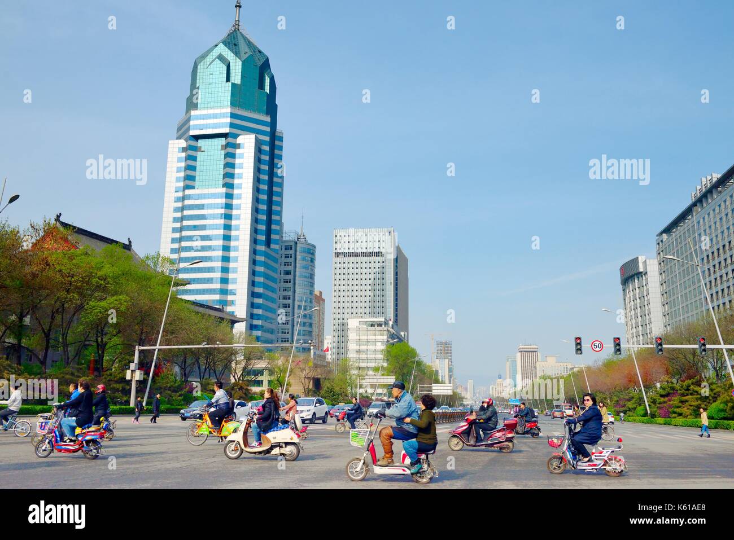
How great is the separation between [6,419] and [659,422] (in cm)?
5770

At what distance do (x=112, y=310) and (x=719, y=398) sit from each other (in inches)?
1923

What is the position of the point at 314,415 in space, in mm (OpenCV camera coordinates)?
(-3780, 10503, 42438)

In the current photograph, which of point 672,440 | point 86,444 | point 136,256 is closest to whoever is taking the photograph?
point 86,444

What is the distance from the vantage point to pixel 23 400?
41750 millimetres

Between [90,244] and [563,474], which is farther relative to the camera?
[90,244]

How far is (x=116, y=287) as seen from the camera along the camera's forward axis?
158 ft

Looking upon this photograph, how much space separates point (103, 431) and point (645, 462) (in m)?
14.7

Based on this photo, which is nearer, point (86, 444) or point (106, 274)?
point (86, 444)

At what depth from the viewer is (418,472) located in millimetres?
10805

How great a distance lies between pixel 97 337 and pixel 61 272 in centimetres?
1047

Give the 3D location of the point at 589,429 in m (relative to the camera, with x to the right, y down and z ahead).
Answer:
(4.56, 3.28, 12.02)

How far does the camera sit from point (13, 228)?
3931 cm

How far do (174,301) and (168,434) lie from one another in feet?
112

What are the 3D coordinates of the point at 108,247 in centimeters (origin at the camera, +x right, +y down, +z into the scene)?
(-2382, -203, 5406)

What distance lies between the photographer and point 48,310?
47.4 metres

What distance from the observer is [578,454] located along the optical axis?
12.4 meters

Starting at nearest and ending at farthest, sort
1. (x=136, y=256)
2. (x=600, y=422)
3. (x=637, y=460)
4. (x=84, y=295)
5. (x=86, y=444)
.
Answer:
1. (x=600, y=422)
2. (x=86, y=444)
3. (x=637, y=460)
4. (x=84, y=295)
5. (x=136, y=256)

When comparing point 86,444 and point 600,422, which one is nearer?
point 600,422

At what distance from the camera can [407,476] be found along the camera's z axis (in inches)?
471

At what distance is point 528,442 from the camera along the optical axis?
2609 centimetres

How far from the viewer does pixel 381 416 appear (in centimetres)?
1084
